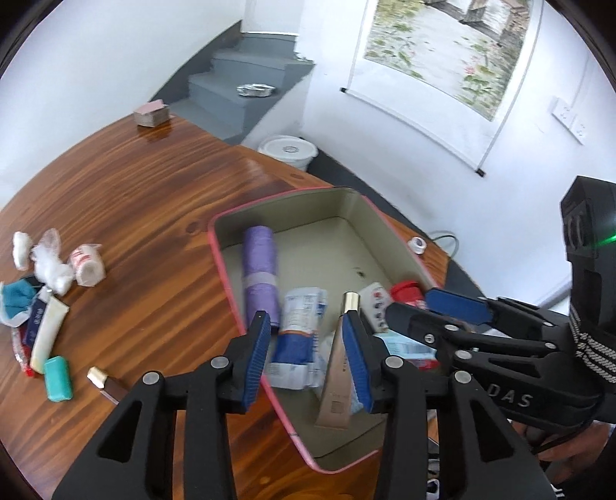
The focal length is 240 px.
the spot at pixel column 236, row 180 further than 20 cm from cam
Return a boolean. True
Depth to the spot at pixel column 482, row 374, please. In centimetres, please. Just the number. 6.1
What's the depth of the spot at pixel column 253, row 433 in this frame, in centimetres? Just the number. 15.9
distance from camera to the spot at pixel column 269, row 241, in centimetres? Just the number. 23.8
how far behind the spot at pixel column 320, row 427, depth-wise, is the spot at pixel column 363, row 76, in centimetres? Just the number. 69.0
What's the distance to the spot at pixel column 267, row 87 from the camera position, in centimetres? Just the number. 103.3
